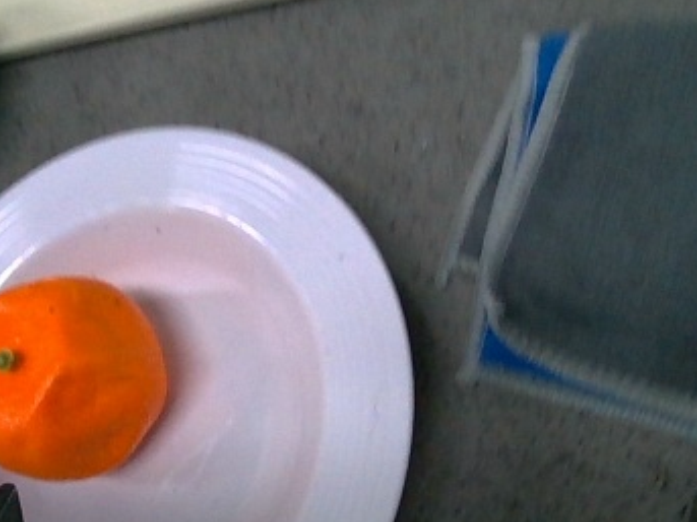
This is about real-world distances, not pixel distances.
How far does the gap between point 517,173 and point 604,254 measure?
0.041 meters

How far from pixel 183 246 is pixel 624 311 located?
158mm

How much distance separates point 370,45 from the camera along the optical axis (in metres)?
0.336

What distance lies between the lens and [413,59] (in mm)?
327

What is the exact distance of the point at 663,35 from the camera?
10.85 inches

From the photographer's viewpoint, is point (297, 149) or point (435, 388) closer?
point (435, 388)

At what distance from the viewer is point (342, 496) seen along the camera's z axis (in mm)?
237

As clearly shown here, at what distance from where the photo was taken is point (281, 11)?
35.8cm

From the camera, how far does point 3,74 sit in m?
0.404

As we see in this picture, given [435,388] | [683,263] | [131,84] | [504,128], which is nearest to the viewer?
[683,263]

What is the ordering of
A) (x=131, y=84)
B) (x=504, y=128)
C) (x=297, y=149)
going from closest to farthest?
(x=504, y=128)
(x=297, y=149)
(x=131, y=84)

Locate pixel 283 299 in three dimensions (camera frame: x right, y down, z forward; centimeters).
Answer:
(-2.3, 1.4, 28.1)

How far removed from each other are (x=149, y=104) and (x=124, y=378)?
15.0 centimetres

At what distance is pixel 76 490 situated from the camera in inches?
11.44

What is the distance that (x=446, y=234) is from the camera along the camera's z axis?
0.293 metres

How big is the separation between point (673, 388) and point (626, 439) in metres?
0.022

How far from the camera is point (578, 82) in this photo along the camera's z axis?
279mm

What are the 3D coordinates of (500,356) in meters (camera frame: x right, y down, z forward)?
(0.049, 0.031, 0.266)

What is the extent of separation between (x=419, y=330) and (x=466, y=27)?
123 millimetres

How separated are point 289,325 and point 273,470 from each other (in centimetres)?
5.0

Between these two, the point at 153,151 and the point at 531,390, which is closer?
the point at 531,390

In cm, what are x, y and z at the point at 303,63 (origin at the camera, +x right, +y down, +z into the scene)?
(-1.9, -8.2, 34.3)

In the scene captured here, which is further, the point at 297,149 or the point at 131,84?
the point at 131,84
